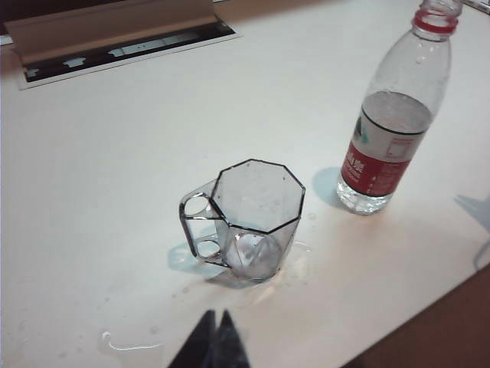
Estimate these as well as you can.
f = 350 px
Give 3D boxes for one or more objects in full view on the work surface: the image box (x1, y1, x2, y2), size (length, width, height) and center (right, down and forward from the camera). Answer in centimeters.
1. clear plastic mug: [179, 159, 305, 281]; [13.8, 8.3, 10.2]; [-1.7, 3.1, 34.3] cm

